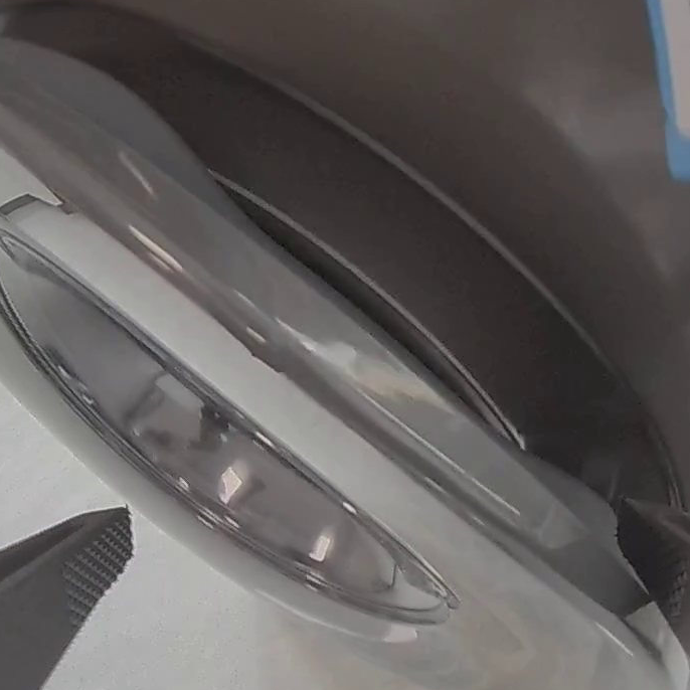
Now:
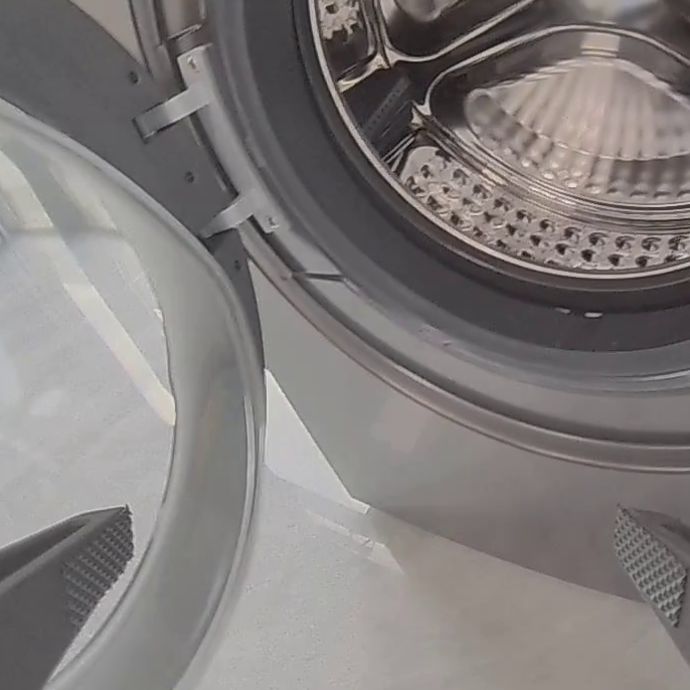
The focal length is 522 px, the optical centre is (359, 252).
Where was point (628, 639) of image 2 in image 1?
out of view
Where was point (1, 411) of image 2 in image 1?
out of view
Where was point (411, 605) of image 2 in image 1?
[296, 668]
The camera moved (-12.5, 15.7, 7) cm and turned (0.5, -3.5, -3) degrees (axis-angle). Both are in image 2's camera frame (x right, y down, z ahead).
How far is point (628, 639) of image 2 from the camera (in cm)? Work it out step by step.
Same point in image 1: out of view, so can't triangulate
Depth by eye ≈ 36.2 cm
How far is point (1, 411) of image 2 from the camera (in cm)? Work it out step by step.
Same point in image 1: out of view, so can't triangulate
Depth by eye ≈ 109.7 cm
